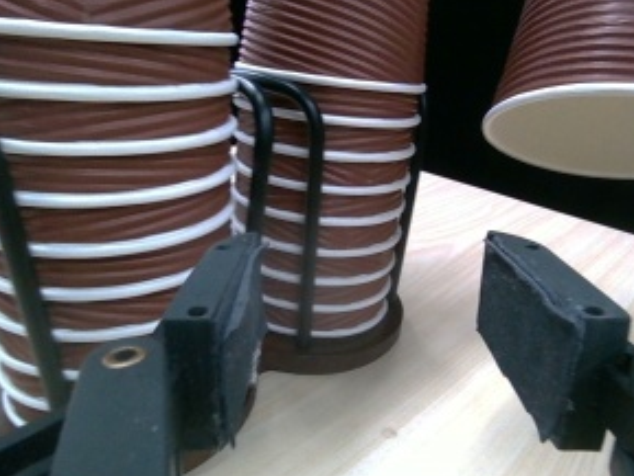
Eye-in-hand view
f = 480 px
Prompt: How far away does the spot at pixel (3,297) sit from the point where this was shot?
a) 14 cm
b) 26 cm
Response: a)

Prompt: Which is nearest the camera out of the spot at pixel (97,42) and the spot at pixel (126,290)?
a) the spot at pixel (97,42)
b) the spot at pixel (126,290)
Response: a)

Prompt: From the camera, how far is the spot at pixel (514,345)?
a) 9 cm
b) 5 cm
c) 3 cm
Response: a)

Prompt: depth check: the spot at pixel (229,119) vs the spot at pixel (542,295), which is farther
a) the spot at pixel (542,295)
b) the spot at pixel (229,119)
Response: b)

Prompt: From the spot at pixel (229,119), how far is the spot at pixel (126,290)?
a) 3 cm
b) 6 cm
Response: b)

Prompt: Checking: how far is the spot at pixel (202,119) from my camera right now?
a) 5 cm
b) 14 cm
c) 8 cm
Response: b)

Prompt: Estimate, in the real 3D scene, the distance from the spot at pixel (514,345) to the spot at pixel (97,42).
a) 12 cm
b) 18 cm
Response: a)

